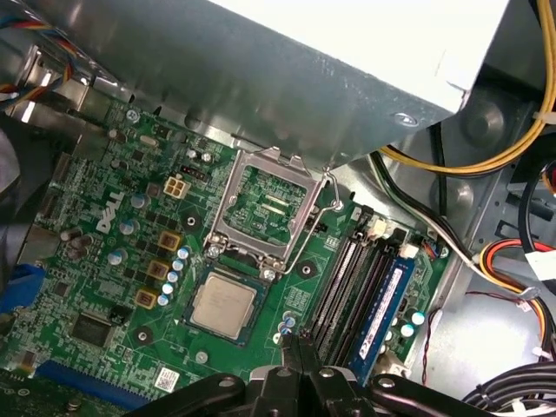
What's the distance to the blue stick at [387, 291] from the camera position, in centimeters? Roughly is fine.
approx. 19 centimeters
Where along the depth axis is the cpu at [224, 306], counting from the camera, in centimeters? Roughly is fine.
approx. 20 centimeters
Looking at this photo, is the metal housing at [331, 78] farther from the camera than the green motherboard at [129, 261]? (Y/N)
N
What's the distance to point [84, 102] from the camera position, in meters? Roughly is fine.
approx. 0.18 meters
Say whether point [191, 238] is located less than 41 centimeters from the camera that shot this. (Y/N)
Y
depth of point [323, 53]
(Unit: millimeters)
approx. 67 millimeters
